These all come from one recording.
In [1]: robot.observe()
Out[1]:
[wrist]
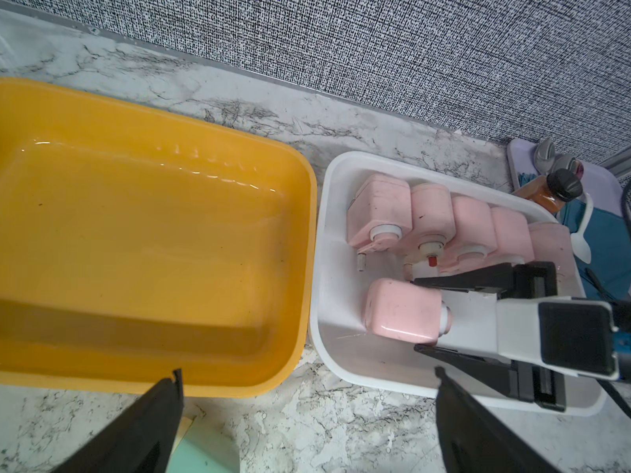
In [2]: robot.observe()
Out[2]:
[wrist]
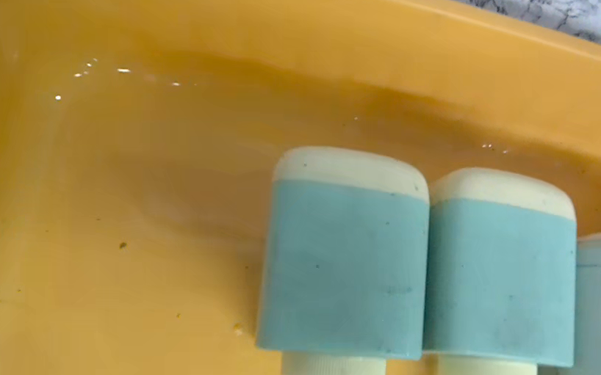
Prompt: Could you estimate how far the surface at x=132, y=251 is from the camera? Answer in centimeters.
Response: Approx. 21.8cm.

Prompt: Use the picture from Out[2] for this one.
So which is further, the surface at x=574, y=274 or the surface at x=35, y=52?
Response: The surface at x=35, y=52.

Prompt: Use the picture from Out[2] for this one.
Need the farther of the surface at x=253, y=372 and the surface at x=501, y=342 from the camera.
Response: The surface at x=253, y=372.

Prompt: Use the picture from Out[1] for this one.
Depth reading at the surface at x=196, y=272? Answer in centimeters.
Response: Approx. 28.9cm.

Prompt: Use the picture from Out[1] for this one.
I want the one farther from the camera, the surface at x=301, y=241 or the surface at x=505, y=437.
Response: The surface at x=301, y=241.

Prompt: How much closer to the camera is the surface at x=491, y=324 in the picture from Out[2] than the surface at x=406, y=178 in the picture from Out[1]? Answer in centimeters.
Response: 19.1cm.

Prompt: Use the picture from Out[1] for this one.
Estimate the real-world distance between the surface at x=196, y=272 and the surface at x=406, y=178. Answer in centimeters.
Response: Approx. 27.4cm.

